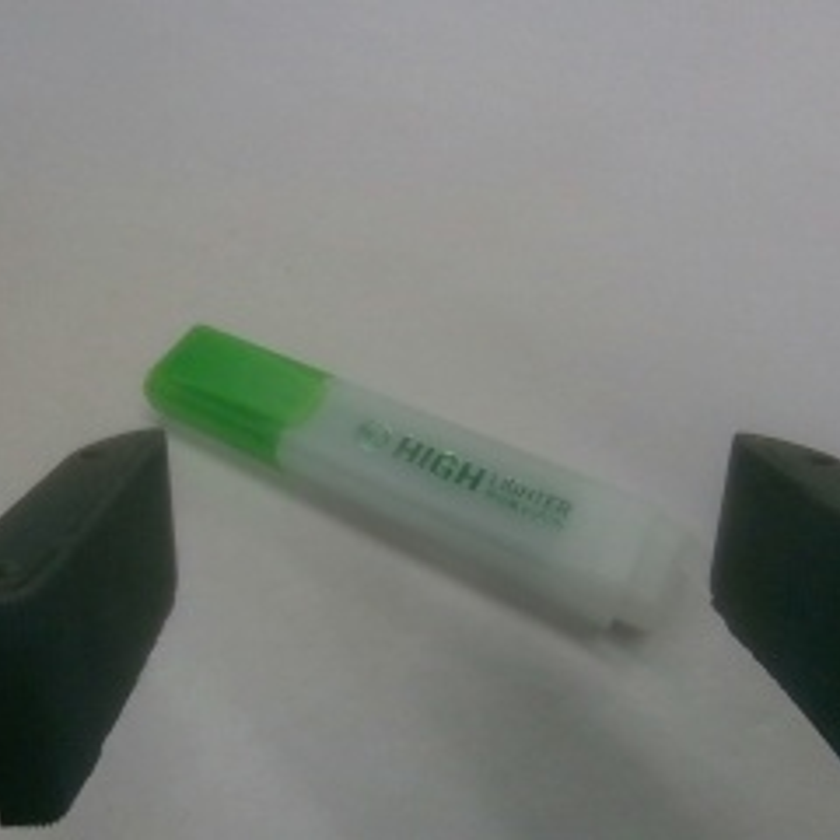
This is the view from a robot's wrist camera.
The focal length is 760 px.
Operator: Which way should the highlighter at <575, 544> be pushed to move it toward the middle of the photo, right or left?
a: right
b: left
Robot: b
Operator: Which way should the camera pan to bring the bright green cap at <225, 386> to the centre of the view, right or left?
a: left
b: right
Robot: a
Operator: If the bright green cap at <225, 386> and the highlighter at <575, 544> traded places, would the highlighter at <575, 544> end up to the left or right of the bright green cap at <225, 386>?
a: right
b: left
Robot: b
